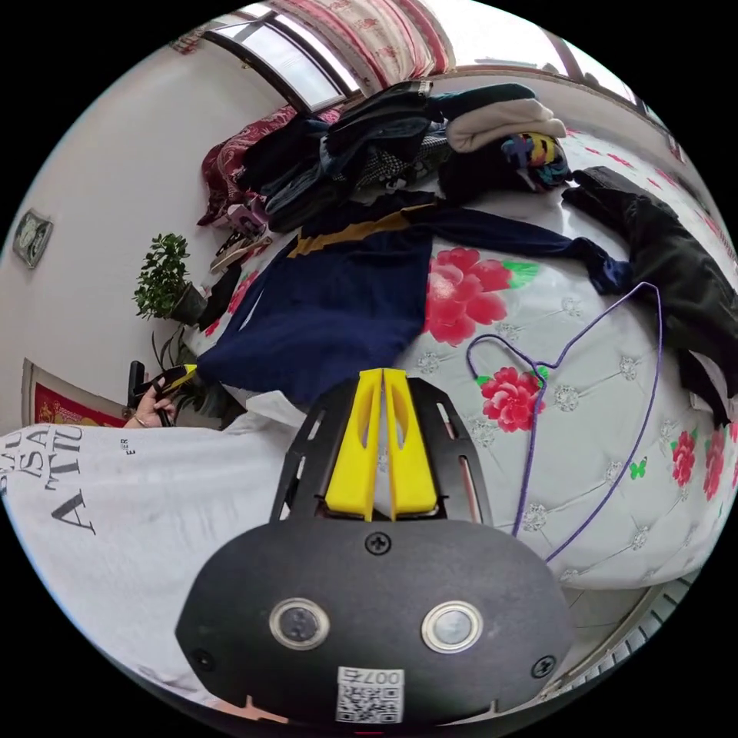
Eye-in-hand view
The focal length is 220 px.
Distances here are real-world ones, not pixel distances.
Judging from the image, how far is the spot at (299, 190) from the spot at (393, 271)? Straight line: 63.6 centimetres.
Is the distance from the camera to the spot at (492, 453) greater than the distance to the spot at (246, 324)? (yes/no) no
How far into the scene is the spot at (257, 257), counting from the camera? Around 83.0 centimetres.
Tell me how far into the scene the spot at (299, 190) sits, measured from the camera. The camera is 62.5 centimetres from the spot at (299, 190).
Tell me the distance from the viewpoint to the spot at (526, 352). Maybe 24.2 centimetres.
